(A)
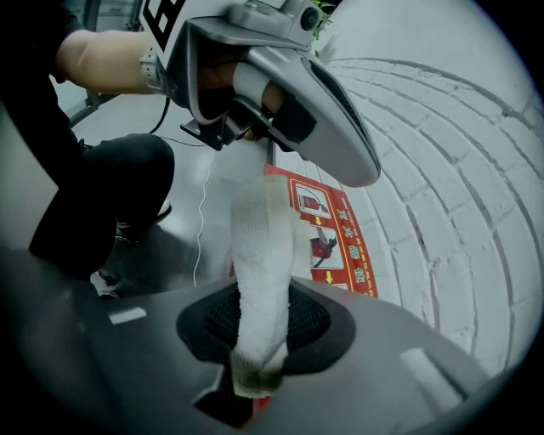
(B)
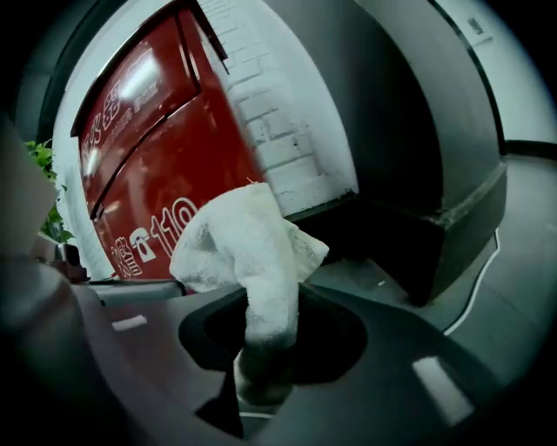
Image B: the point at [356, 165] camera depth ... 291 mm
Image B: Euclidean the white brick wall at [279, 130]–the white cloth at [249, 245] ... 305 mm
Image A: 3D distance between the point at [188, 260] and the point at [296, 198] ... 691 mm
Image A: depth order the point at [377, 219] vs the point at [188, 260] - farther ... the point at [188, 260]
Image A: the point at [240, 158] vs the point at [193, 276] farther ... the point at [240, 158]
